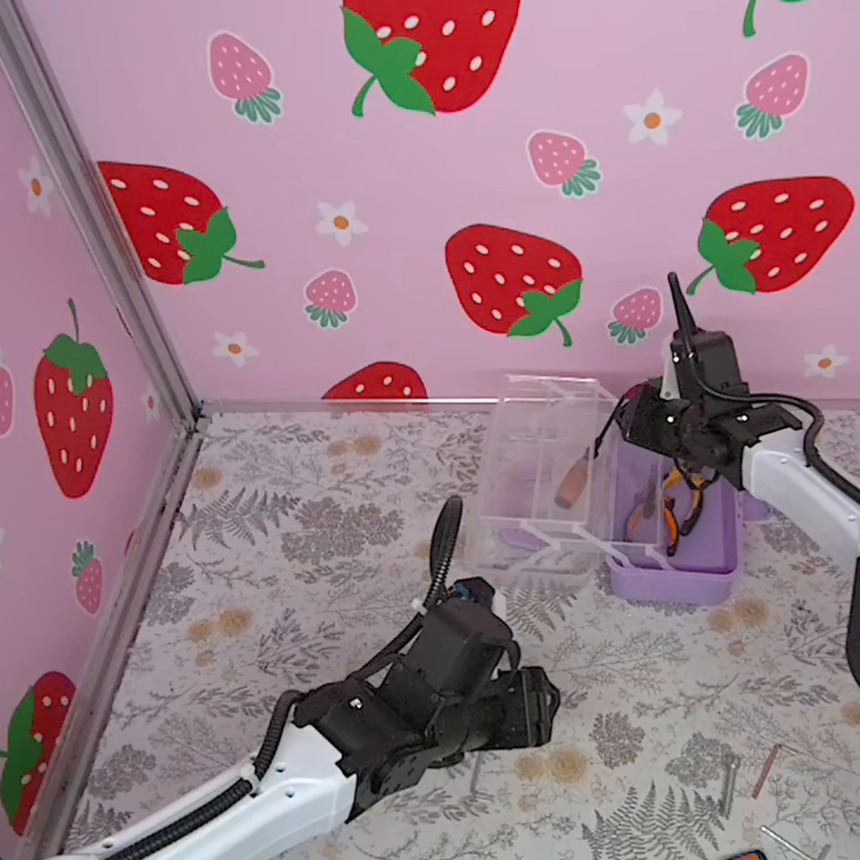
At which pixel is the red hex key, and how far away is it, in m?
(760, 783), 0.894 m
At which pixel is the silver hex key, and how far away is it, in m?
(776, 836), 0.857 m
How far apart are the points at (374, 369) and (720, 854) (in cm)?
77.9
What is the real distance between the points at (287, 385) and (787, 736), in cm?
83.5
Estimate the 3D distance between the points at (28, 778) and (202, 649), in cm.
20.9
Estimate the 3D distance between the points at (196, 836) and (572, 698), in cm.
52.9
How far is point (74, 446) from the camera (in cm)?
100.4
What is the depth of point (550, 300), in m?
1.148
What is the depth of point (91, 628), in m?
1.044
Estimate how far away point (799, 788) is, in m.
0.893
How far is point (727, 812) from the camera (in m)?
0.875
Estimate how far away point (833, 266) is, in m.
1.105
